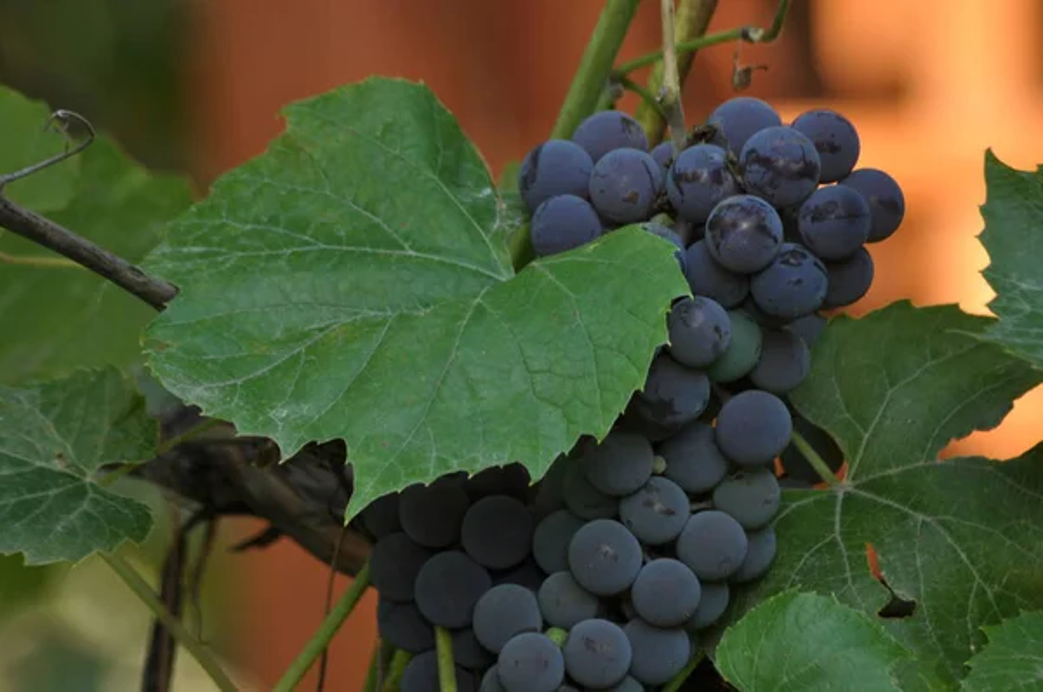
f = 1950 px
<question>what is distance of the large grape leaf at pixel 397,303 to the camera
No need to be exact.</question>
<answer>about 39 centimeters</answer>
<question>Estimate the true distance between the single grape at pixel 779,166 and the large grape leaf at pixel 397,303. No need to be exact.</question>
<answer>about 8 centimeters</answer>
<question>How far away does the single grape at pixel 779,166 sit from the point where this was shot? No need to be exact.</question>
<answer>about 37 centimeters</answer>
<question>please estimate depth for the point at 574,166
No need to be exact.</question>
<answer>about 40 centimeters</answer>
<question>Looking at this photo, what's the depth of the point at 720,525? No need to be exact.</question>
<answer>about 37 centimeters</answer>
<question>Depth of the point at 736,192 from the viewer? No need to be exact.</question>
<answer>about 38 centimeters</answer>
<question>Quick one: depth of the point at 202,517? No need to be exact.</question>
<answer>about 50 centimeters</answer>
